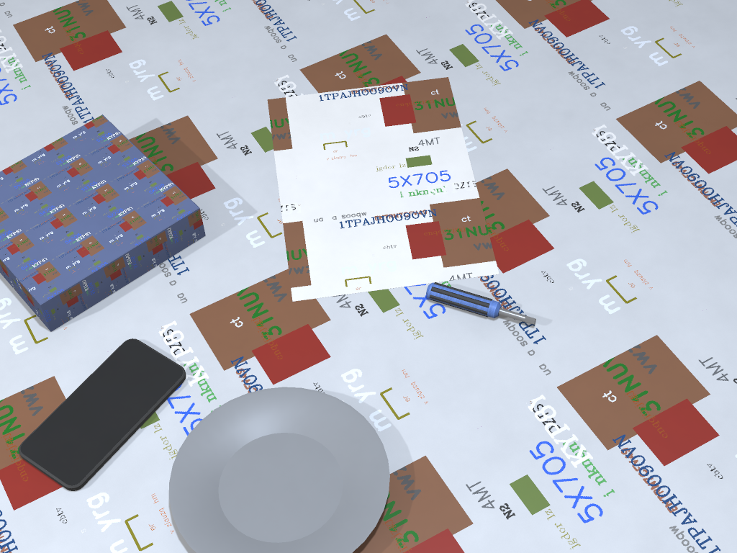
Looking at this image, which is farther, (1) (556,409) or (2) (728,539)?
(1) (556,409)

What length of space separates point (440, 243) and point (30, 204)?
42.5cm

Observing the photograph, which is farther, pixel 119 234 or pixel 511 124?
pixel 511 124

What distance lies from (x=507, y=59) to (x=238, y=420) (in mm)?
570

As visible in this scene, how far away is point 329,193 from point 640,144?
1.129ft

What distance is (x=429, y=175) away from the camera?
4.557 feet

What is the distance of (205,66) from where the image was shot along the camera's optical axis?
1515 millimetres

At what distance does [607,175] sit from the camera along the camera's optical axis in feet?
4.52

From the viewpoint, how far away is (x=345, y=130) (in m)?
1.44

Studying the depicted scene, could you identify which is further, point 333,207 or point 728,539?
point 333,207

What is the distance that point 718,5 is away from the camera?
1545 millimetres

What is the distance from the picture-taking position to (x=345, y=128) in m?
1.44

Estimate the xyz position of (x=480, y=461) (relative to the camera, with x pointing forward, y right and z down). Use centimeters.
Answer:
(116.4, 10.1, 16.7)

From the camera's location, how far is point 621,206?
1.35m

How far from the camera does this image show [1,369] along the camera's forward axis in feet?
4.10

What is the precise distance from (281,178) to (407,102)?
0.585 ft

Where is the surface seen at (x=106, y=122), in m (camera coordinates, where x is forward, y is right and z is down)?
(1.397, -0.284, -0.167)
